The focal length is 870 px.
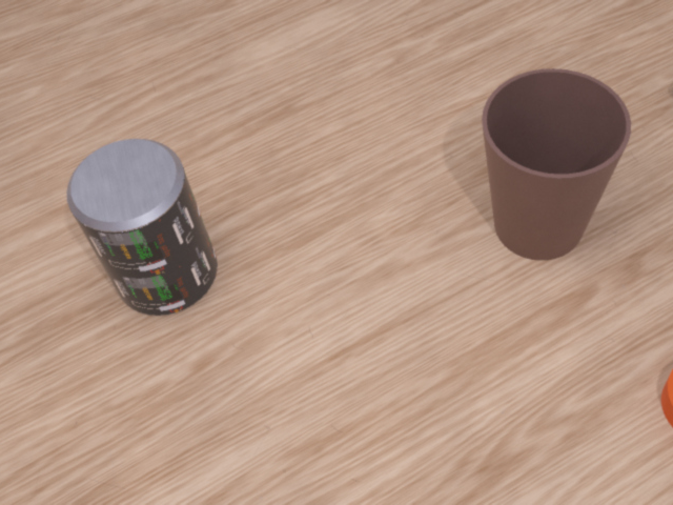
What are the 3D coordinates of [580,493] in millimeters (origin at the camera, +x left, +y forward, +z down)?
(-147, 520, 145)

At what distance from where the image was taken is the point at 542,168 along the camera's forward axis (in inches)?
24.82

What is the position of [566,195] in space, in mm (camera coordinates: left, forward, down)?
(-142, 535, -35)

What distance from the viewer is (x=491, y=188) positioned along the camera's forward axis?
58.4 centimetres

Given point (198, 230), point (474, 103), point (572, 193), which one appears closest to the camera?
point (572, 193)

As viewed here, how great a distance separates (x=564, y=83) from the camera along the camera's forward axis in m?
0.572

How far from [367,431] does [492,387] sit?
0.086m

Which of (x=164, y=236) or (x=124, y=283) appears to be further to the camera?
(x=124, y=283)

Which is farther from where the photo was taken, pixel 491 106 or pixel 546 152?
pixel 546 152

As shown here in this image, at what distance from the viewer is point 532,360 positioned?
1.879 feet

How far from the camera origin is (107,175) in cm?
55.1

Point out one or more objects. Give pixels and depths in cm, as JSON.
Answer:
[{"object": "can", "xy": [144, 225], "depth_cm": 53.2}, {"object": "cup", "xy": [550, 141], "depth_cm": 61.0}]

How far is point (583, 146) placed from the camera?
1.959 ft

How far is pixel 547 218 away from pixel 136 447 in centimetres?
30.3

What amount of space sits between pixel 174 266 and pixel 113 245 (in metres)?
0.046

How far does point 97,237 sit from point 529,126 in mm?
297

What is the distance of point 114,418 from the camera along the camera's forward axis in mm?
578

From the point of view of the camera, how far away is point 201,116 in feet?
2.378
